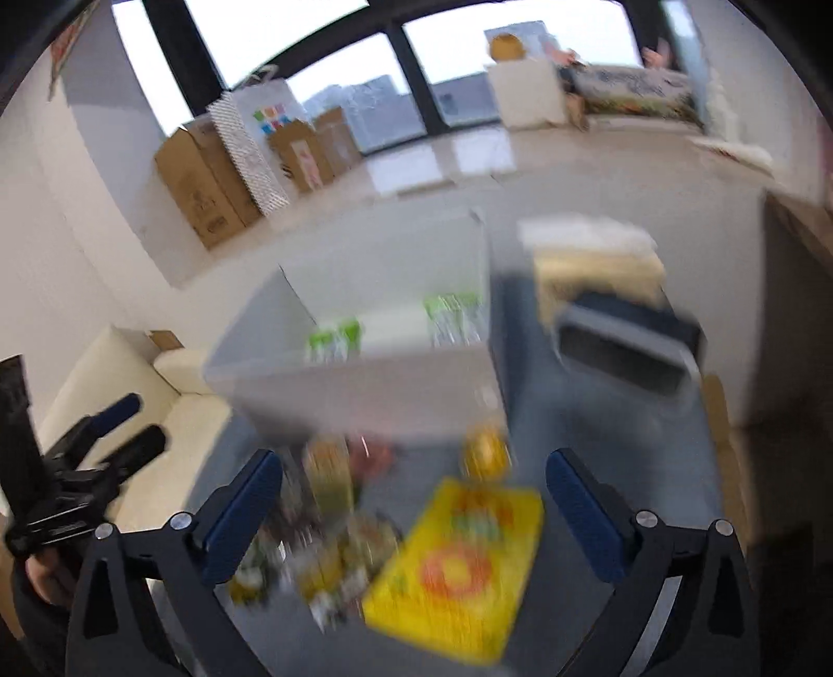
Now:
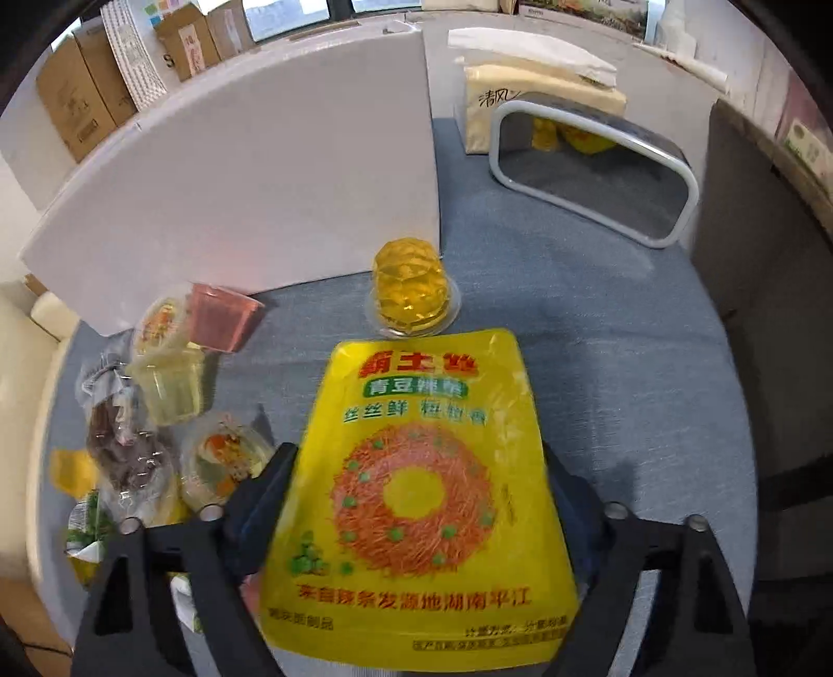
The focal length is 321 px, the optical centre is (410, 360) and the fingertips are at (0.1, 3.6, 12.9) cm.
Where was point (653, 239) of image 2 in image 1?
[667, 413]
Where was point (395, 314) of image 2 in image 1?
[474, 470]
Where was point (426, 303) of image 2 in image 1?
[492, 467]
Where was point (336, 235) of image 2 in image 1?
[442, 419]
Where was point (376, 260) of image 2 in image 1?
[465, 440]
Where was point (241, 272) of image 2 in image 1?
[379, 424]
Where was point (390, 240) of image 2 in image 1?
[476, 424]
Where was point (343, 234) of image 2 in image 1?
[447, 419]
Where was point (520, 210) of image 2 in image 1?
[570, 387]
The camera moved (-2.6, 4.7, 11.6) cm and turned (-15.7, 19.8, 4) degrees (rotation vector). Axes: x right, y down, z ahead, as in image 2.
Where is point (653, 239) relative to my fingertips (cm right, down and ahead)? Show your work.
Match in image 1: (667, 413)
Lens distortion: significant, but it mostly cancels in the depth
Without the rotation = (667, 413) rotated by (15.7, -19.8, -4) degrees = (519, 311)
Parallax in x = 519 - 653 = -134 px
Pixels from centre = 519 - 410 = 109 px
Depth = (focal length × move right - pixels from centre × move ahead) / parallax = (321 × (-2.6) - 109 × 11.6) / (-134) = (-834.6 - 1264.4) / (-134) = -2099 / (-134) = 15.7 cm
Right of the camera ≈ 16.2 cm
Down from the camera ≈ -8.0 cm
From the fingertips = (right, down, depth) - fingertips = (16.2, -8.0, 15.7) - (0.1, 3.6, 12.9) = (16.1, -11.6, 2.8) cm
Would the fingertips close on that exact spot? no
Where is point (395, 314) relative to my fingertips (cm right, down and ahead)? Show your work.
Match in image 1: (474, 470)
Lens distortion: too large to triangulate
Depth by eye ≈ 14.5 cm
Right of the camera = (x - centre x) × depth / focal length = (395 - 410) × 14.5 / 321 = -0.7 cm
Down from the camera = (y - centre y) × depth / focal length = (314 - 360) × 14.5 / 321 = -2.1 cm
From the fingertips = (right, down, depth) - fingertips = (-0.7, -2.1, 14.5) - (0.1, 3.6, 12.9) = (-0.8, -5.7, 1.6) cm
Would the fingertips close on that exact spot? no
